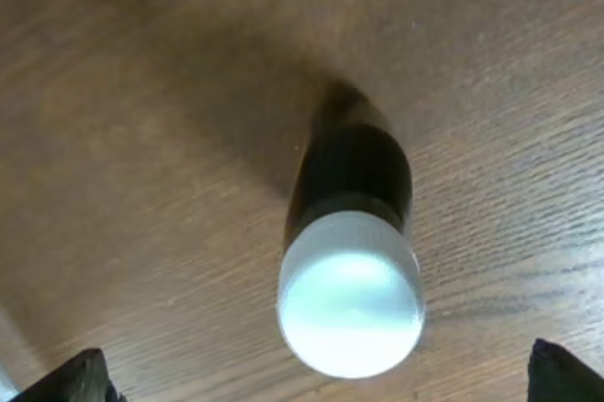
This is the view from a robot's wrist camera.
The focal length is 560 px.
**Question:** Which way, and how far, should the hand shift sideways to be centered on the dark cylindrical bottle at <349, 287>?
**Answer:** right 0.4 in

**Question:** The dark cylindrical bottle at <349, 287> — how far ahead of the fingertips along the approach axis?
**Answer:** 0.6 in

